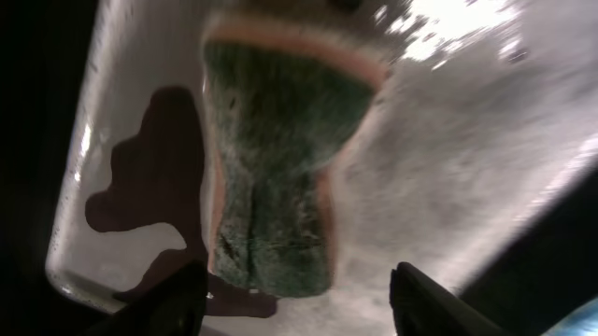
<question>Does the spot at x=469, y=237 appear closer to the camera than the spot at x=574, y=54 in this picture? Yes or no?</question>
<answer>No.</answer>
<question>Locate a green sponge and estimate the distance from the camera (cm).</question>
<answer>x=276, y=159, 9.7 cm</answer>
